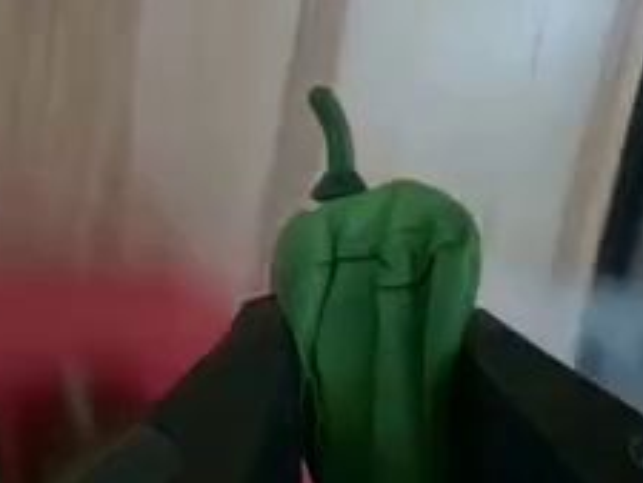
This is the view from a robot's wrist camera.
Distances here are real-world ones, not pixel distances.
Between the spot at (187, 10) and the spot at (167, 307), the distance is 0.078 m.
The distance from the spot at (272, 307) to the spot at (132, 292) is 0.145 m.
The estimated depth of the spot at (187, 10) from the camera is 0.228 m.
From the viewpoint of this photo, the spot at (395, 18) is 0.262 m away.
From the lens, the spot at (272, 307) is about 0.104 m away.
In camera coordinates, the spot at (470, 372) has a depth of 0.089 m.
